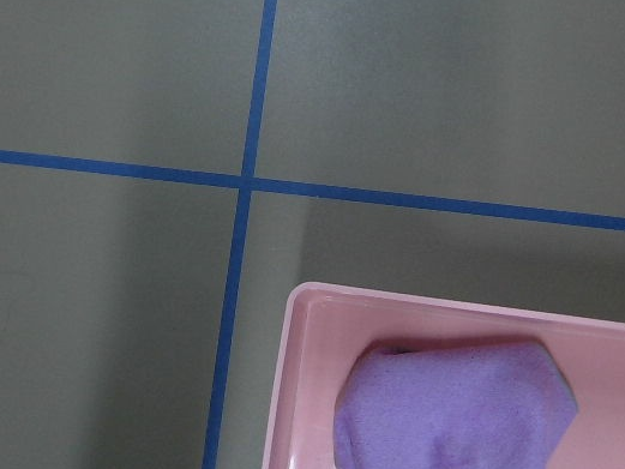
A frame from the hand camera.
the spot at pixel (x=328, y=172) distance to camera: 43.2 cm.
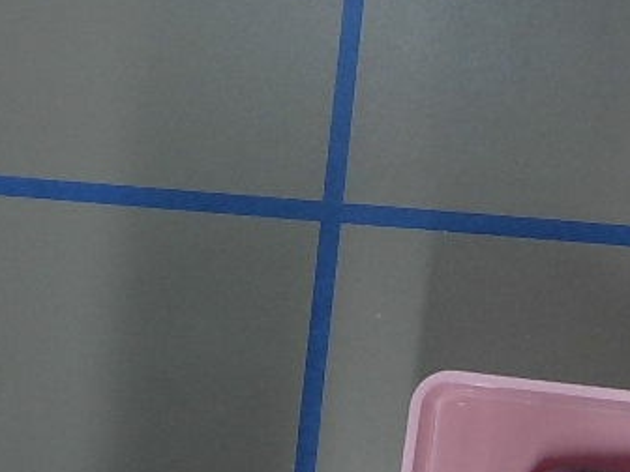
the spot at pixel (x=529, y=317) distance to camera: 40.7 cm.
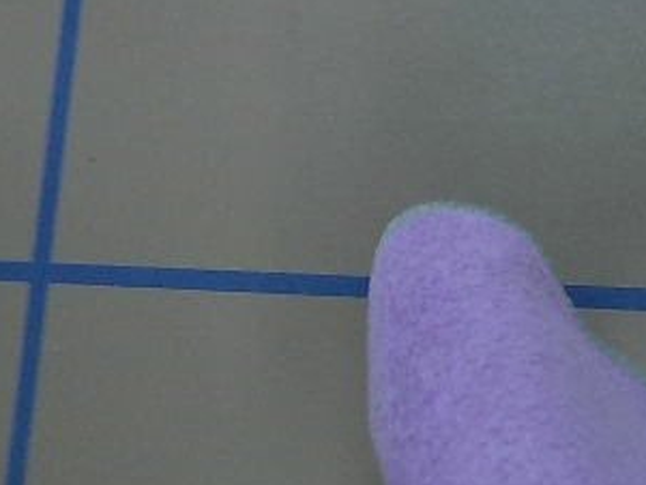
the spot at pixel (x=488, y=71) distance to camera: 45.2 cm.
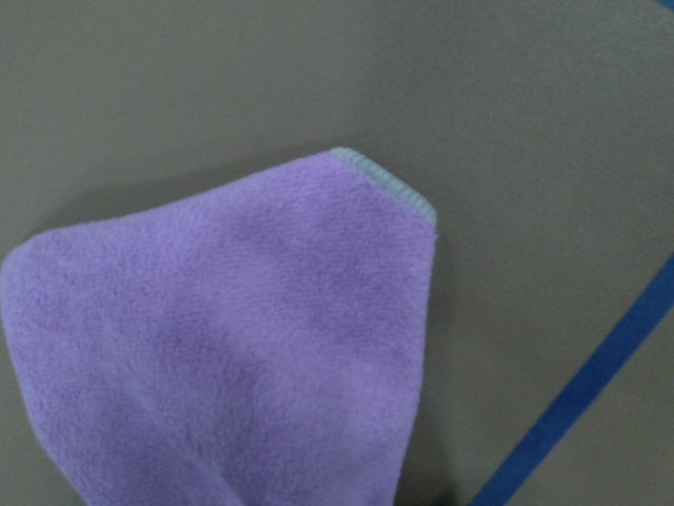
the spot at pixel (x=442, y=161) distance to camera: 14.0 cm.
